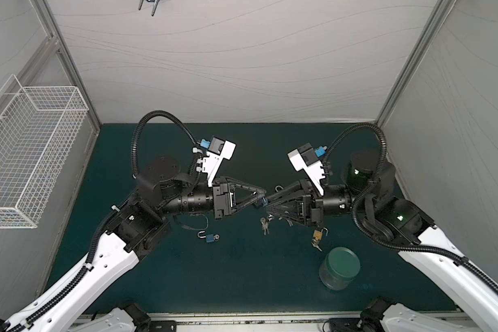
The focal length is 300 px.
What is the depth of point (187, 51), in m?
1.004
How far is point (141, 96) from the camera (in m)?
1.149
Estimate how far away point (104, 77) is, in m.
1.077
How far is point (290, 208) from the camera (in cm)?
60.1
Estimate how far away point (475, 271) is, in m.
0.441
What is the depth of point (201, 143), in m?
0.554
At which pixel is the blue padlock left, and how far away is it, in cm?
(210, 238), 91.7 cm
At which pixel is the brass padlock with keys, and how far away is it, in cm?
(317, 236), 92.6 cm
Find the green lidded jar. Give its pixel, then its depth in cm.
(341, 265), 76.7 cm
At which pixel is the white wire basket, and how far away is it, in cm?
(5, 171), 69.7 cm
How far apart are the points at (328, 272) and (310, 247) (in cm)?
14.4
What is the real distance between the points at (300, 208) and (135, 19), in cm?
75.5
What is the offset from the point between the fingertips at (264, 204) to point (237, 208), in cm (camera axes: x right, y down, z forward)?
-5.5, 0.2, -3.6
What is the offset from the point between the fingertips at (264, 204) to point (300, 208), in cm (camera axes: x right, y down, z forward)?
6.4, 0.3, -2.9
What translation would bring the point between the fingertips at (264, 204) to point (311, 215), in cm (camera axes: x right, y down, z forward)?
8.2, 1.4, -3.7
